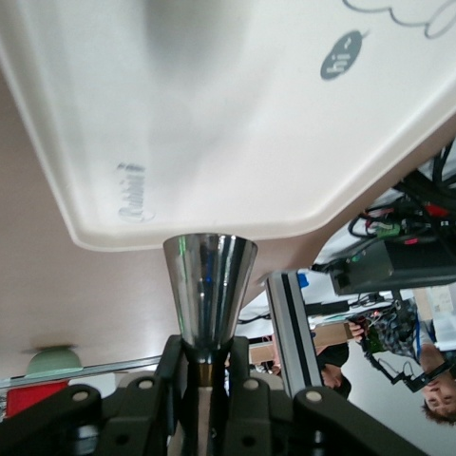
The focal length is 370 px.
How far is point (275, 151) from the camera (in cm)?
24.0
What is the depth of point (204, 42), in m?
0.152
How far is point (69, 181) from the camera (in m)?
0.228
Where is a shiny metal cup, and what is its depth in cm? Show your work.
Pixel: (209, 265)
Opposite edges: (210, 234), (210, 363)
Size in pixels = 363 - 234 = 129 px
Actual size: about 5.1 cm
Depth = focal length * actual size / size in pixels = 370 * 5.1 / 129 = 14.6 cm
